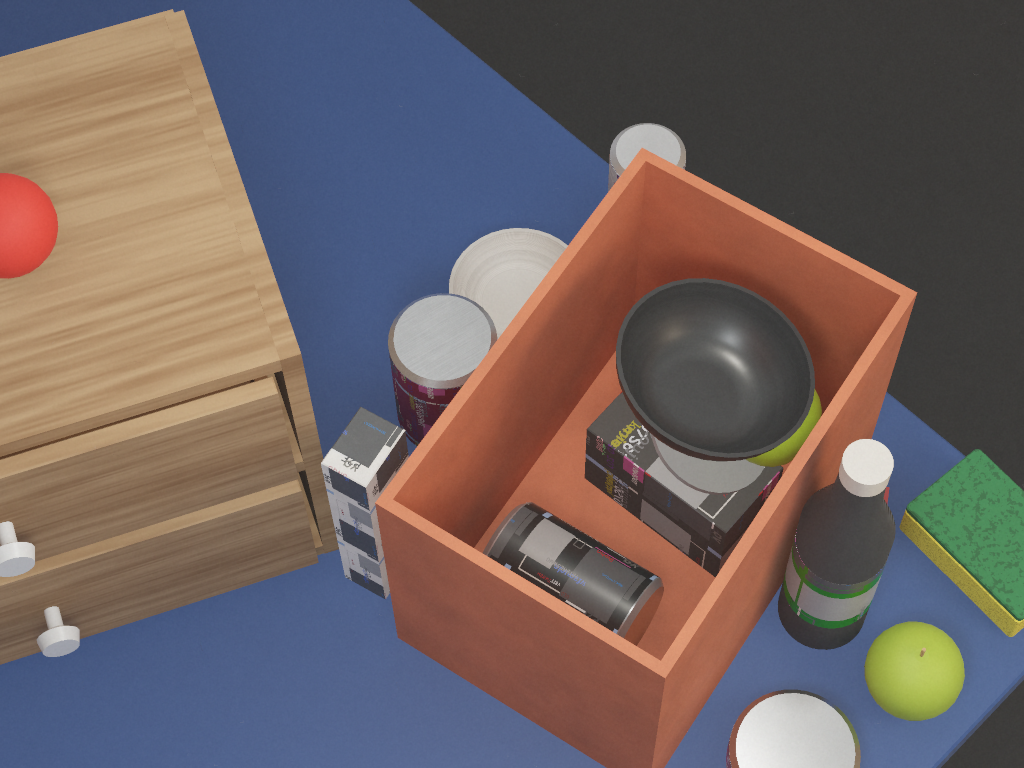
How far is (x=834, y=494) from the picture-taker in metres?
1.263

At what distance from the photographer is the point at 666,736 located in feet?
4.302

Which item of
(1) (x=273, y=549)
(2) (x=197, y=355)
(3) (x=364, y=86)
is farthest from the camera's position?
(3) (x=364, y=86)

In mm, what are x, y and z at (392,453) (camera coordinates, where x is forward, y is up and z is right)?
(1296, -43, -74)

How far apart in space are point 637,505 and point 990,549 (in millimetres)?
240

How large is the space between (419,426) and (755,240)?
0.277 metres

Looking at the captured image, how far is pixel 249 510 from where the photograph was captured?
133.4cm

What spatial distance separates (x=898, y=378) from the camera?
90.15 inches

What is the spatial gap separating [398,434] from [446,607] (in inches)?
4.48

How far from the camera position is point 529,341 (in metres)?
1.318

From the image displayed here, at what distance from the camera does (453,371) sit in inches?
55.04

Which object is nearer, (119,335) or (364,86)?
(119,335)

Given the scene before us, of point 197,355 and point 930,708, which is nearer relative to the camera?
point 197,355

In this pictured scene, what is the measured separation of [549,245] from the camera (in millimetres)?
1551

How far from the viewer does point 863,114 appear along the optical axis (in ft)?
8.053

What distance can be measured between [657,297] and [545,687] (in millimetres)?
257

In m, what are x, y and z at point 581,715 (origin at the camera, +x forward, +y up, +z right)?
(1.324, -0.210, 0.044)
